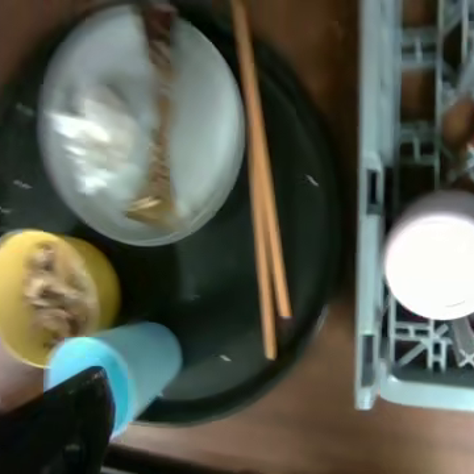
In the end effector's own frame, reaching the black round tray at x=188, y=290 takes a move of 9.2 centimetres left, 12.7 centimetres down and 24.8 centimetres forward.
